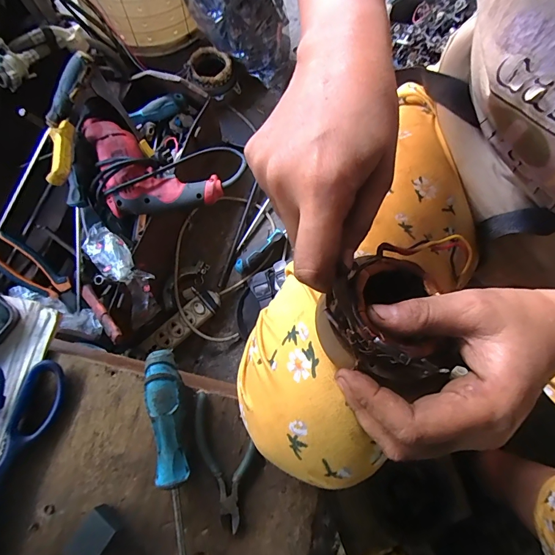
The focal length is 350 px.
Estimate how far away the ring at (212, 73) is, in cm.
71.7
